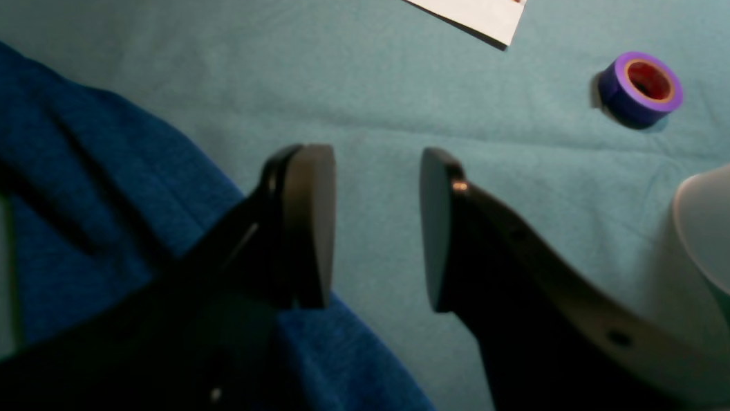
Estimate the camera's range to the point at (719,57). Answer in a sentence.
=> From the viewpoint of this photo, the point at (719,57) is 29.5 cm away.
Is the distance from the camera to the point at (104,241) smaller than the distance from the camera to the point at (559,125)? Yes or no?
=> yes
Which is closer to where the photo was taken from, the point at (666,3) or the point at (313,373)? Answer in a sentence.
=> For the point at (666,3) versus the point at (313,373), closer to the camera is the point at (313,373).
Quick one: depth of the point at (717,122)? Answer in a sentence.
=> The point at (717,122) appears at a camera distance of 26.3 cm.
